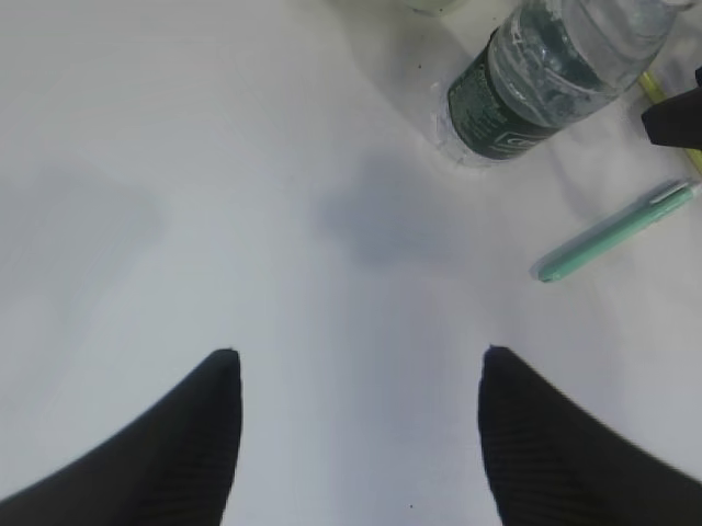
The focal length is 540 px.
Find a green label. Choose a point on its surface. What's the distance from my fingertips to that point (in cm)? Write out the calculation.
Where the fingertips would meet: at (361, 387), depth ≈ 12.0 cm
Green label: at (486, 123), depth ≈ 27.6 cm
Ahead = object depth - fingertip depth = 27.6 - 12.0 = 15.6 cm
Right of the fingertips ≈ 6.6 cm
Down from the fingertips ≈ -9.4 cm
Straight-line distance = √(ahead² + right² + down²) = √(15.6² + 6.6² + (-9.4)²) = 19.4 cm
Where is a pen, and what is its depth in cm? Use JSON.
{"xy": [661, 205], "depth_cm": 34.5}
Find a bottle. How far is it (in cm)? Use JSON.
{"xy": [562, 57], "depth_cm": 22.1}
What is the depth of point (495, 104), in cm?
26.1
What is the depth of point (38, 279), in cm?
28.2
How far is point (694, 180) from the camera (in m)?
0.365
